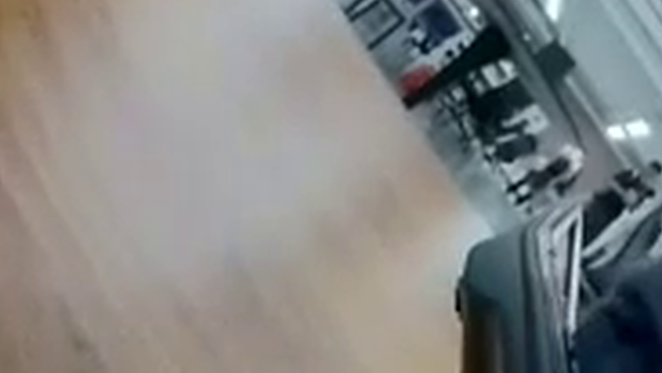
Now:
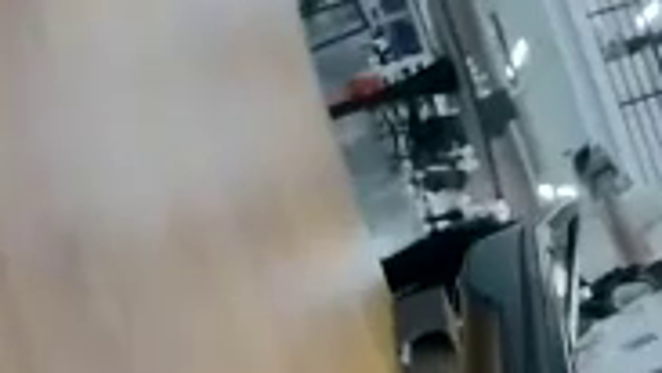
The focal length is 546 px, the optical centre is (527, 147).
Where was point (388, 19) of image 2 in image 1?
[419, 9]
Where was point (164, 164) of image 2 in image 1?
[290, 180]
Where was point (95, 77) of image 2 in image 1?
[205, 113]
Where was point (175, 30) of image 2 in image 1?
[254, 56]
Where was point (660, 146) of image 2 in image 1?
out of view
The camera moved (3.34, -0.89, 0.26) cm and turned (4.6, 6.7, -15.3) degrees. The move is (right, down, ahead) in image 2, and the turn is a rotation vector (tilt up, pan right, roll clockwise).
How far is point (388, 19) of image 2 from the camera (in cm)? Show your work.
Same point in image 1: (419, 9)
Lens distortion: small
With the camera's turn undone = (419, 9) rotated by (-4.6, -6.7, 15.3) degrees = (390, 19)
Parallax in x = 390 − 388 = 2 px, too small to triangulate
Estimated depth ≈ 451.2 cm
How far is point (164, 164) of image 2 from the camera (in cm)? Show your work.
Same point in image 1: (290, 180)
Lens distortion: too large to triangulate
Estimated depth ≈ 27.9 cm
